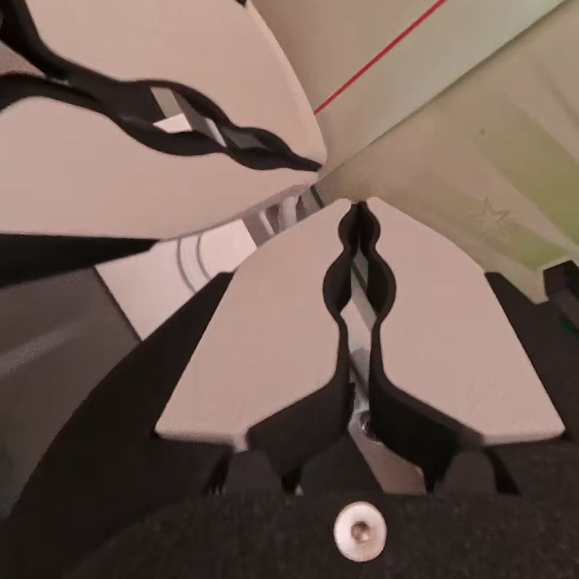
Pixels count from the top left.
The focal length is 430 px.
1. In the actual world, the point at (132, 88) is how far from the point at (428, 232) (cm)?
29.7 cm
2. Between the point at (304, 43) and the point at (132, 88), what's closest to the camera?
the point at (304, 43)
3. Give me the depth of the point at (471, 99). (Unit: cm)
9.2 cm
4. Find the depth of the point at (428, 232). (Unit: cm)
10.3 cm
5. How far would I have to move to get from the point at (557, 155) to the point at (510, 288) in a straight line (cm)?
3.1 cm
6. What's the length of the vector from the point at (499, 307) to the point at (471, 99) (cm)?
5.1 cm
7. The point at (499, 307) is how far from the camera (cm)?
8.1 cm
